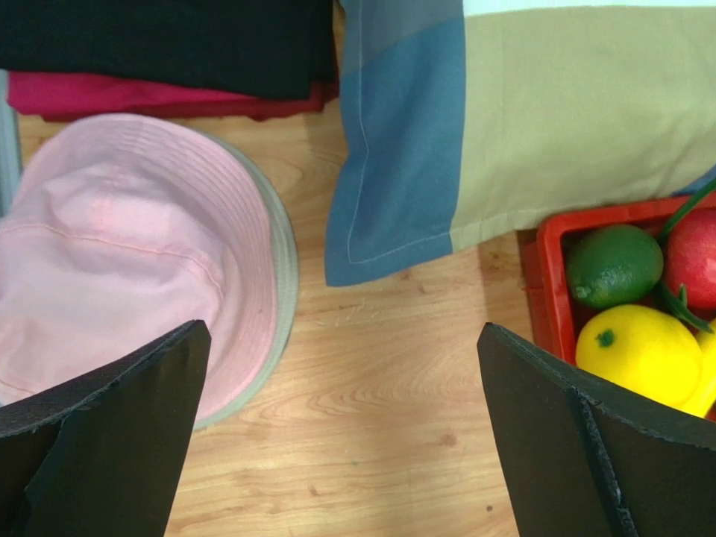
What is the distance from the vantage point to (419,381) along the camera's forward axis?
450 mm

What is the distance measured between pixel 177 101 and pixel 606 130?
0.335 metres

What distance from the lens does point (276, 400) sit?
0.434 meters

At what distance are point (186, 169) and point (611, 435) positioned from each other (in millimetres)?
326

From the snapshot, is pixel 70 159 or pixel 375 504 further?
pixel 375 504

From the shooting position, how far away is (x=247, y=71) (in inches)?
15.85

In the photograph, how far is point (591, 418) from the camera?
0.270 ft

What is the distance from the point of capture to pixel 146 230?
282mm

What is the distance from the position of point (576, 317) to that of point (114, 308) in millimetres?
338

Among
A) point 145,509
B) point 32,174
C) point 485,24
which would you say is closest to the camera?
point 145,509

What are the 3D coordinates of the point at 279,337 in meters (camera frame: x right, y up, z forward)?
(-0.070, -0.061, 0.425)

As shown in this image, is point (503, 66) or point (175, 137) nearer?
point (503, 66)

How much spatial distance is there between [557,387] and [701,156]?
0.353 meters

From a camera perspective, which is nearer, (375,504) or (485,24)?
(485,24)

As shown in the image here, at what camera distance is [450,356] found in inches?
17.88

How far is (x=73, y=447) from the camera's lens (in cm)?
7.4

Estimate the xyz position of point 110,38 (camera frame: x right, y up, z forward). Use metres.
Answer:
(-0.200, 0.185, 0.383)

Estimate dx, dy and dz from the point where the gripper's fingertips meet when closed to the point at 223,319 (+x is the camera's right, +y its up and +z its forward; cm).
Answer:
(-8.7, -1.4, 17.6)

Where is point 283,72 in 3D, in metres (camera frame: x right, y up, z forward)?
(-0.063, 0.163, 0.404)

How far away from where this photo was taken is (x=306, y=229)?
44.2cm

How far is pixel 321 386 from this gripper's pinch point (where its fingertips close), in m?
0.305

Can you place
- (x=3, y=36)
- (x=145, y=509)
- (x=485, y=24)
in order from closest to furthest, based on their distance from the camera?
(x=145, y=509) → (x=485, y=24) → (x=3, y=36)

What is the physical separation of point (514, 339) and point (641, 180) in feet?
1.054

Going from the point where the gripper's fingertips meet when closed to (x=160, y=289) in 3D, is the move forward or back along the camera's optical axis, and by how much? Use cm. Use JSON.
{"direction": "forward", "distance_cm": 12.0}

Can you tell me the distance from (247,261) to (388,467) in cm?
23.4

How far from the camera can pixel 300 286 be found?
0.440 metres

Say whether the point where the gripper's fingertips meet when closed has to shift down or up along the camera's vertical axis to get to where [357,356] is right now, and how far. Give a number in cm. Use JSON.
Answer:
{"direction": "down", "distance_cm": 6.1}
